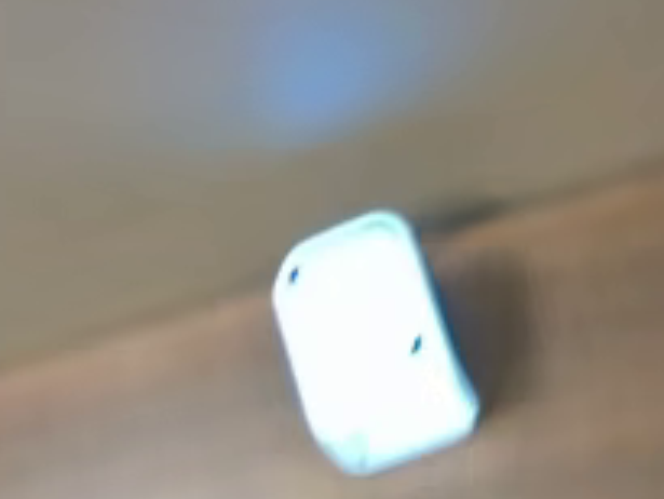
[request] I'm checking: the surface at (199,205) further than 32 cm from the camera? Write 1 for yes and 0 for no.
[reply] 1
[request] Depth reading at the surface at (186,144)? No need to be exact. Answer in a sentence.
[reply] The surface at (186,144) has a depth from the camera of 65 cm.
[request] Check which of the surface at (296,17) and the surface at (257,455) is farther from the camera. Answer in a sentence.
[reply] Between the surface at (296,17) and the surface at (257,455), the greater distance from the camera belongs to the surface at (257,455).
